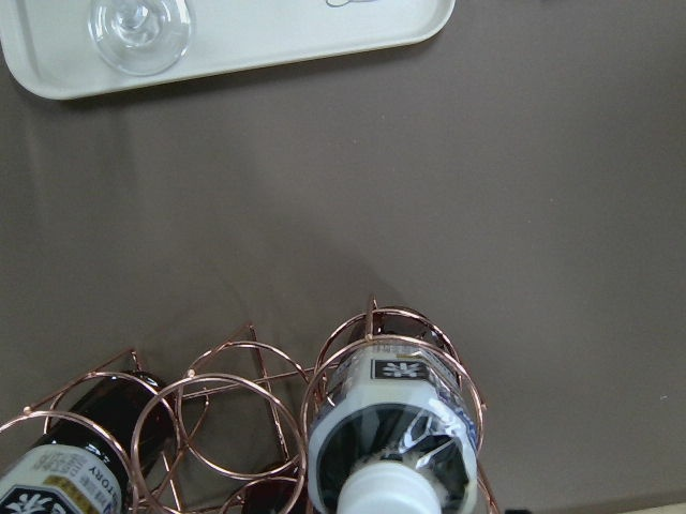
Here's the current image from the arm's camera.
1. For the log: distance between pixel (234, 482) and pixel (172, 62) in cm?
30.6
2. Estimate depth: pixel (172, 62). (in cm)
34.0
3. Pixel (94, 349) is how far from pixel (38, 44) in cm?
21.4
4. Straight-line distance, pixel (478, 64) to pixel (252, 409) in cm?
30.1
